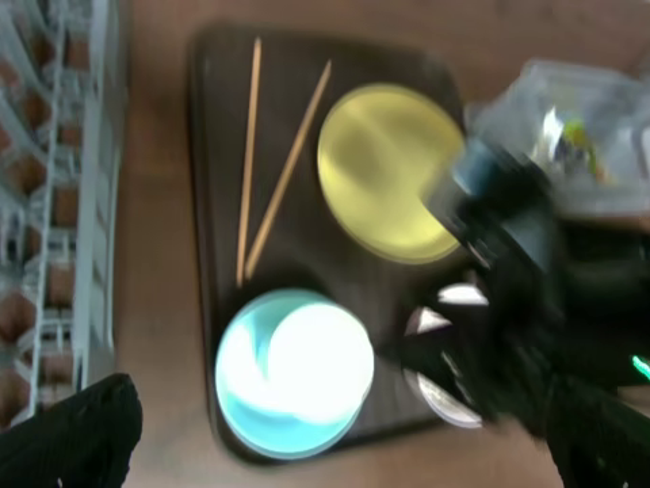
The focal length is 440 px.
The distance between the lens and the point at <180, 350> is 362 mm.
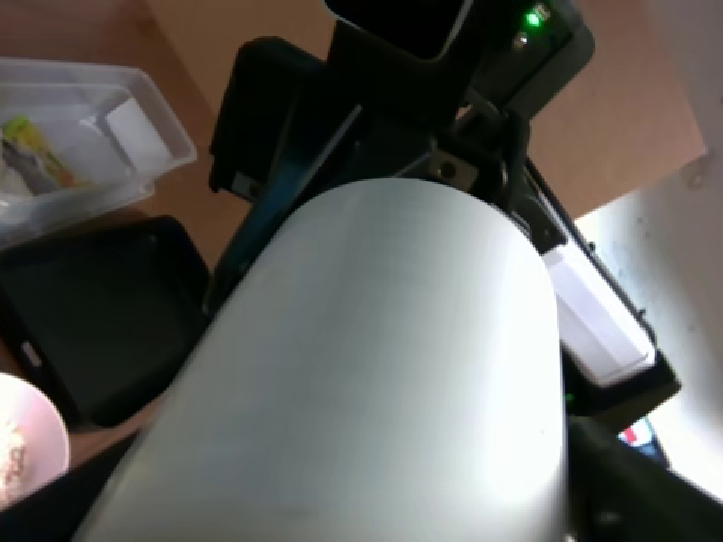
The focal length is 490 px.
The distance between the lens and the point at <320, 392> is 68 mm.
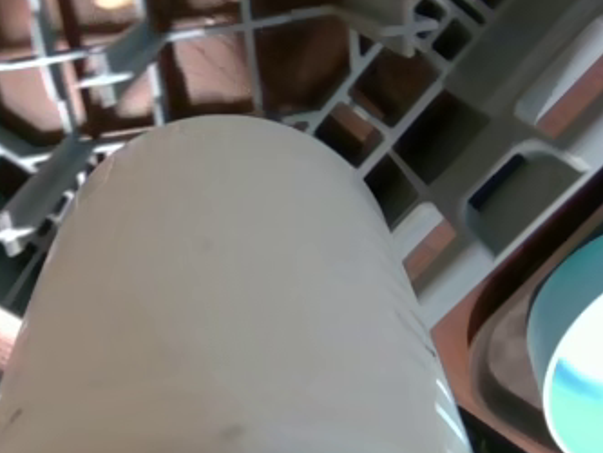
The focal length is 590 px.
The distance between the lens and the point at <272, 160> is 106 mm.
